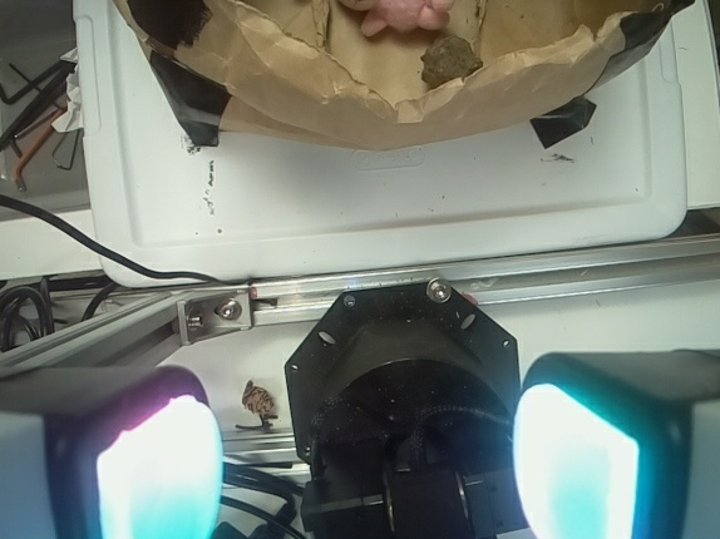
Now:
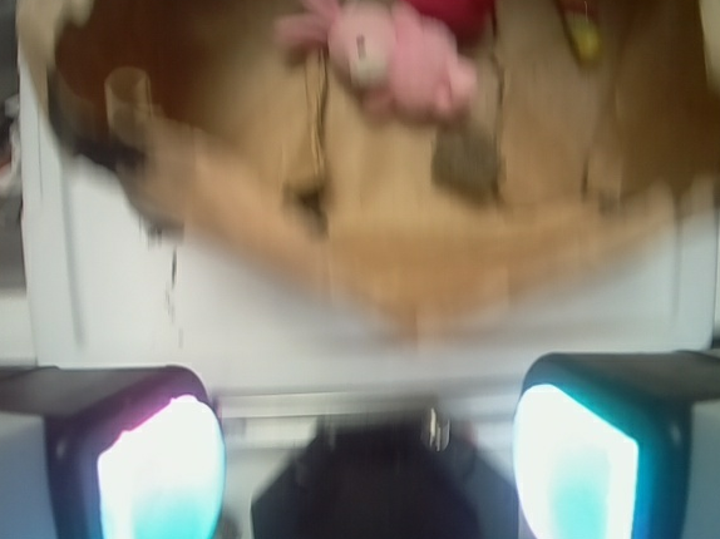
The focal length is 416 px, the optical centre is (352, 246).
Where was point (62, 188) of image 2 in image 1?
[116, 113]
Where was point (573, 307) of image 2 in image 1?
[555, 191]
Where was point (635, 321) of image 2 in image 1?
[612, 203]
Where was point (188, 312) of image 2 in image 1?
[226, 209]
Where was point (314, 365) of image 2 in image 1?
[333, 248]
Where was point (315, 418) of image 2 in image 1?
[336, 293]
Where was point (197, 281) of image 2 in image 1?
[233, 182]
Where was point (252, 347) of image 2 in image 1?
[281, 236]
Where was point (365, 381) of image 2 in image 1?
[377, 260]
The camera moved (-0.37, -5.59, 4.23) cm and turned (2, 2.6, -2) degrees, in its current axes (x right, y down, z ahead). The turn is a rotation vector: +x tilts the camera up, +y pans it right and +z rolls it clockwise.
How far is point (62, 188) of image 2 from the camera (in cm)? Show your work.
Same point in image 1: (116, 113)
Lens distortion: too large to triangulate
Depth ~ 23.6 cm
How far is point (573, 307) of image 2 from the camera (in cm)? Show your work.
Same point in image 1: (555, 191)
Lens distortion: small
Corrected for the turn = (555, 191) rotated by (-2, -2.6, 2) degrees = (533, 213)
Shift in y = 213 - 307 = -94 px
Pixels from centre = 213 - 246 = -33 px
Depth = (focal length * move down - pixels from centre * move ahead) / shift = (416 * (-5.59) - (-33) * 4.23) / (-94) = (-2325.44 - (-139.59)) / (-94) = -2185.85 / (-94) = 23.3 cm
